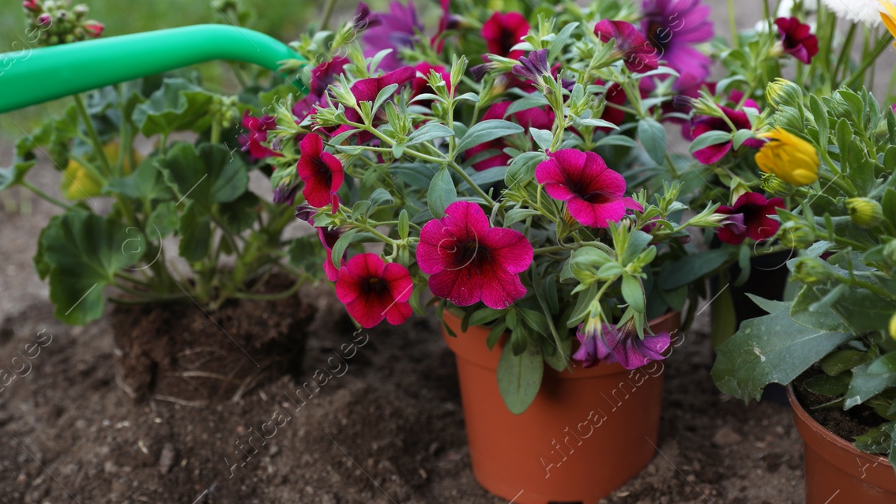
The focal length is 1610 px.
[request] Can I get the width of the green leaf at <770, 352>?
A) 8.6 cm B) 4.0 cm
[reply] B)
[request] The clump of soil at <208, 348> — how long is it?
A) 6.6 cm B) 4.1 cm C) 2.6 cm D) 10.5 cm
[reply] D)
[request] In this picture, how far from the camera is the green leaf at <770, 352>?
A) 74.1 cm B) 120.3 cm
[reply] A)
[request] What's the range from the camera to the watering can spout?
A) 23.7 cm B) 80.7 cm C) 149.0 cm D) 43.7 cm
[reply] B)
